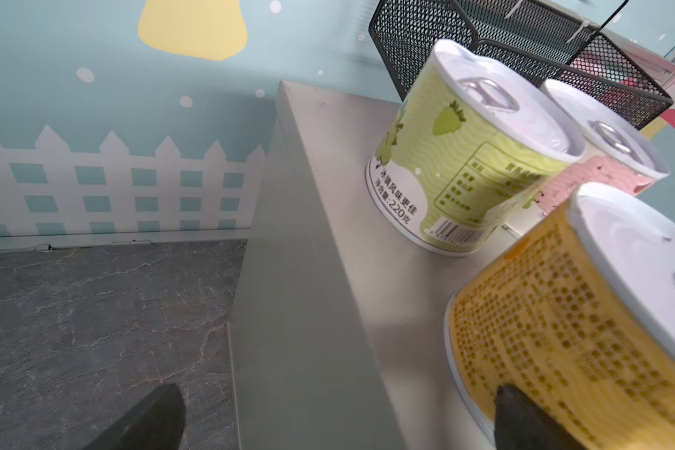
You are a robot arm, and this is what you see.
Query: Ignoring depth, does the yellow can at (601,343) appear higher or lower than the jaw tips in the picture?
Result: higher
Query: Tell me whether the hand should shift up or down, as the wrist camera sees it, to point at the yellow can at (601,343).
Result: up
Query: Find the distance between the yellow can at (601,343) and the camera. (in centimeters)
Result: 7.8
